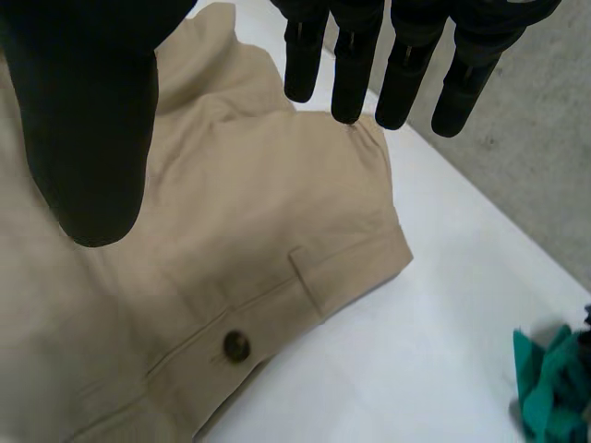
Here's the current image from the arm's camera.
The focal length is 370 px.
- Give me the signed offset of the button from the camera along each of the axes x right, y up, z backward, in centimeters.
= (-3.7, -8.6, -24.3)
